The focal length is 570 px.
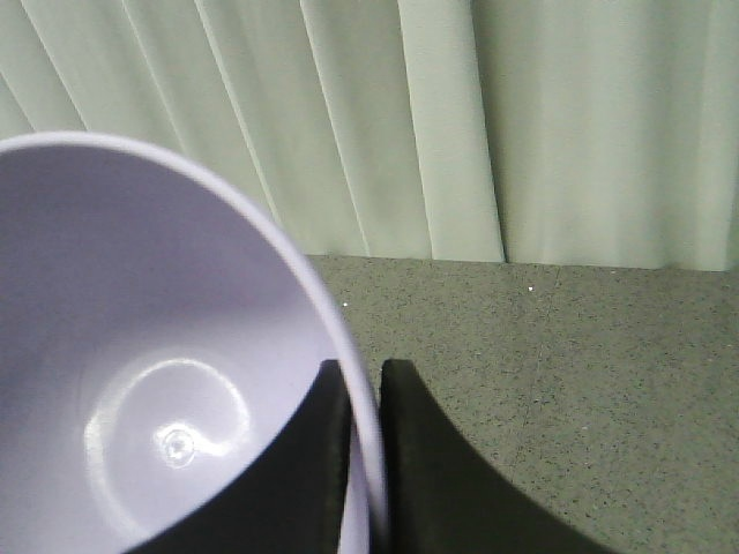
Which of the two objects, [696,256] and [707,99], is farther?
[696,256]

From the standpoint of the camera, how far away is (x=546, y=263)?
693mm

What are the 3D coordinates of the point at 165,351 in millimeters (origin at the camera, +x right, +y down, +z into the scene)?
(-60, 27, 169)

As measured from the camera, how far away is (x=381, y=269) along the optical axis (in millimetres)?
755

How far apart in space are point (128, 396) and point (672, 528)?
400mm

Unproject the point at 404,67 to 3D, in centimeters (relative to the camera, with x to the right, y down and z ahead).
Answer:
(3.9, -21.4, 63.5)

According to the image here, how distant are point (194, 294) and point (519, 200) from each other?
57.2 centimetres

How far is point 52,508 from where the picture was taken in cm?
15.2

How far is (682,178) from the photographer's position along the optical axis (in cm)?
58.7

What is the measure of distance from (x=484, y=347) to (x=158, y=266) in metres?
0.48

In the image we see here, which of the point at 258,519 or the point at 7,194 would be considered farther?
the point at 7,194

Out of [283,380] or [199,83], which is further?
[199,83]

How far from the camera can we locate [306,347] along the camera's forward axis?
14.8 cm

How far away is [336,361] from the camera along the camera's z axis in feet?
0.37

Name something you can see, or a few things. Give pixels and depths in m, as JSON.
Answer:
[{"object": "bowl", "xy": [150, 381], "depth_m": 0.167}]

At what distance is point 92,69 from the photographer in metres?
0.77

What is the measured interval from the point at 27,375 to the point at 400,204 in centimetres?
59.7

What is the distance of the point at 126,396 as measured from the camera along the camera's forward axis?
0.17 meters
